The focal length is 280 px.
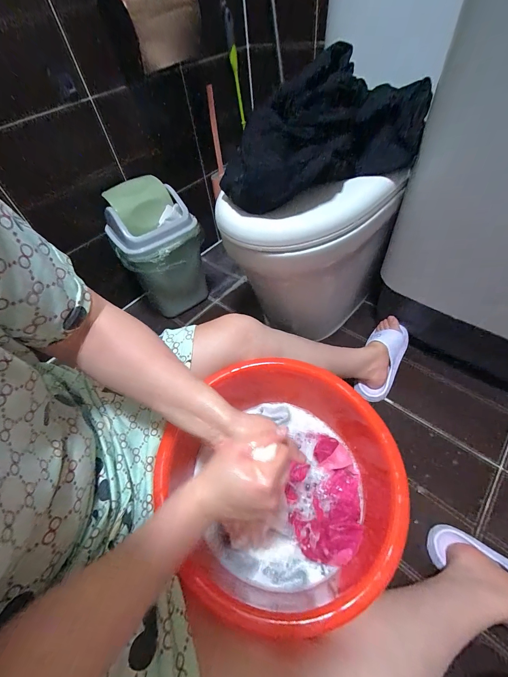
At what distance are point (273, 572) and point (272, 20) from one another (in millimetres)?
1620

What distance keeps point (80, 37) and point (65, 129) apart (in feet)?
0.781

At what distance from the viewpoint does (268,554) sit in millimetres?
446

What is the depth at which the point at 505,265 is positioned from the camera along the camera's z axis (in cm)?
61.3

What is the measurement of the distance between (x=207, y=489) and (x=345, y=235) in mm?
502

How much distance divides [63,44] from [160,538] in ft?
3.395

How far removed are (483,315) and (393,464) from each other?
0.461 meters

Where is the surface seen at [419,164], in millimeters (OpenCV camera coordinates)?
(389, -407, 682)

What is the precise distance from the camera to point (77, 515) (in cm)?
33.8

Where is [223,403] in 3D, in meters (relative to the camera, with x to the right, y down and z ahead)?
(-0.038, 0.081, 0.354)

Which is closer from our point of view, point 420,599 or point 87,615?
point 87,615

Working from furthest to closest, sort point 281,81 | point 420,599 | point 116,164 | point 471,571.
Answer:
point 281,81
point 116,164
point 471,571
point 420,599

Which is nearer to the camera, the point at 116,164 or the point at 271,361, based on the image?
the point at 271,361

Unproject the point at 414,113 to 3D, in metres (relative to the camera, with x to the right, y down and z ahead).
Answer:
(0.320, -0.449, 0.581)

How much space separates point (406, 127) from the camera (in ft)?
1.914

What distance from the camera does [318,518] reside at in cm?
47.5

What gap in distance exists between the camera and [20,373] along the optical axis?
10.97 inches

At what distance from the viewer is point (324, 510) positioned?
0.481 m

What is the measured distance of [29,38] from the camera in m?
0.639

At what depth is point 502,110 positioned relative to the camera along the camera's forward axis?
1.770 ft

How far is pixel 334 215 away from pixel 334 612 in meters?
0.589

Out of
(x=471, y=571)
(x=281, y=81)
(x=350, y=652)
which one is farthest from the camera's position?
(x=281, y=81)

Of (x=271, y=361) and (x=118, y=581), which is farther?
(x=271, y=361)
